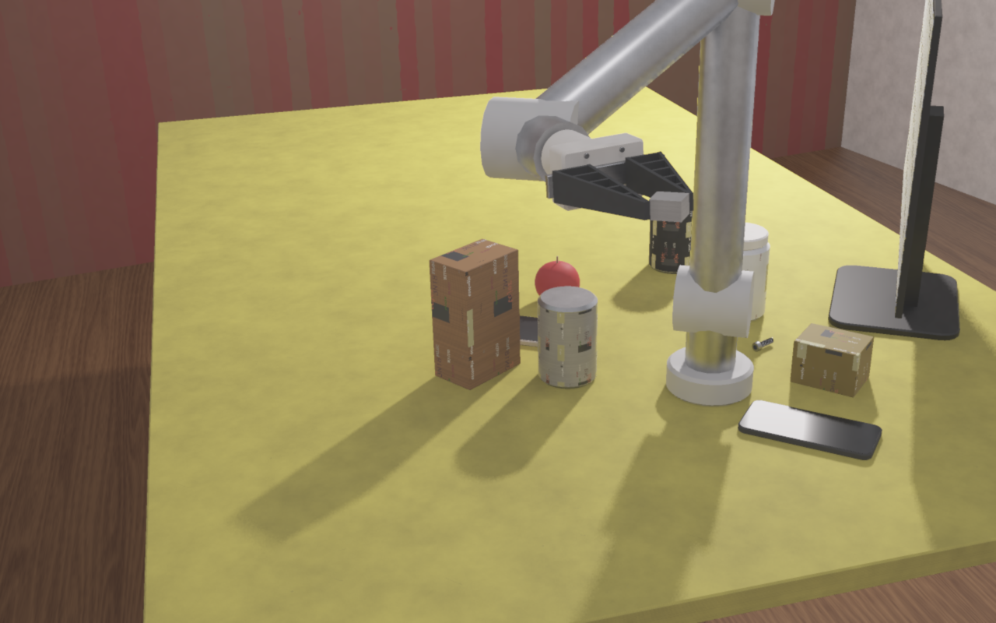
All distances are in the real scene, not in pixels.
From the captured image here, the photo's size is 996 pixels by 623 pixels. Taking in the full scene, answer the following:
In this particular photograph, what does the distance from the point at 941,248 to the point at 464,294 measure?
11.080 feet

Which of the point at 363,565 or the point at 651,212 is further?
the point at 363,565

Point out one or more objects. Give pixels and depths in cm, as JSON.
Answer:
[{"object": "phone", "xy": [811, 430], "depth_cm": 128.2}, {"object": "box", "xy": [832, 360], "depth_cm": 136.2}]

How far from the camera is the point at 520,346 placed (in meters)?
1.458

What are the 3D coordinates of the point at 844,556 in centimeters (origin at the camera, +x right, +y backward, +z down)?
(33.2, -108.3, 23.4)

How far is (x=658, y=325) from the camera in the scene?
61.63 inches

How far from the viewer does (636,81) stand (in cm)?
112.9

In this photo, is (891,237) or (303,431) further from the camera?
(891,237)

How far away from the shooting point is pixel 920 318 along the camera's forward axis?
154.0cm

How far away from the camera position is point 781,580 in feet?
3.454

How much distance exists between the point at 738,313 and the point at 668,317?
0.935ft

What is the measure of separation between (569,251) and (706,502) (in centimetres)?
72.7

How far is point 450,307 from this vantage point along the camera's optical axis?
1379 millimetres

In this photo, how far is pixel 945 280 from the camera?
1656mm

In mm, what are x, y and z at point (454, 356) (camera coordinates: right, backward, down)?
(-54, -1403, 55)

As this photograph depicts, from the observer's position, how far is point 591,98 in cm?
110.6

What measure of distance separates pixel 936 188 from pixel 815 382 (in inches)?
151.92

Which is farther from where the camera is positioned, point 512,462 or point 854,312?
point 854,312
